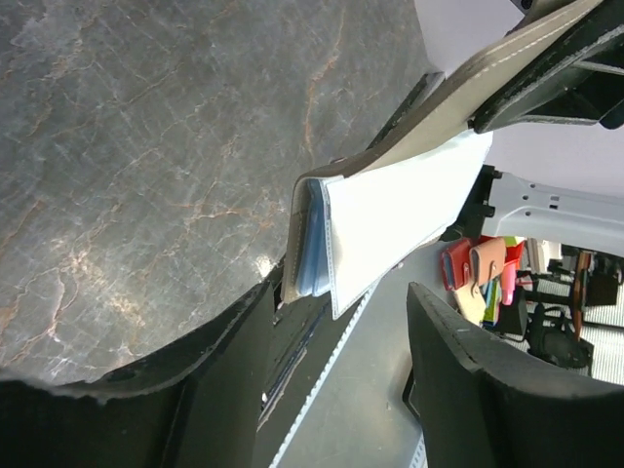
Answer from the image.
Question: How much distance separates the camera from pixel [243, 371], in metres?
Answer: 0.103 m.

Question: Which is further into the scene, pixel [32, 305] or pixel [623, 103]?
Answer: Pixel [32, 305].

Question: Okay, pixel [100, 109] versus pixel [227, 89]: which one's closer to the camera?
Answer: Pixel [100, 109].

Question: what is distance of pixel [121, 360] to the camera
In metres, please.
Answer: 0.304 m.

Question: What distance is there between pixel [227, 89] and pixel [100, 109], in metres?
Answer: 0.109 m.

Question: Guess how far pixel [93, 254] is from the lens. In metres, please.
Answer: 0.286 m.

